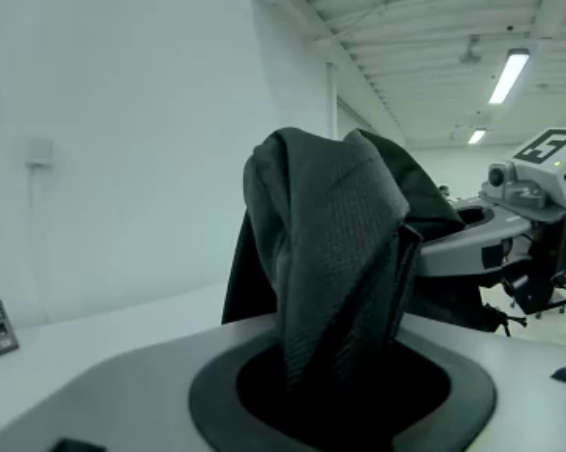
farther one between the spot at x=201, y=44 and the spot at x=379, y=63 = the spot at x=379, y=63
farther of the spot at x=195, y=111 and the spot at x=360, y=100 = the spot at x=360, y=100
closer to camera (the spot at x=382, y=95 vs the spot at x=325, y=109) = the spot at x=325, y=109
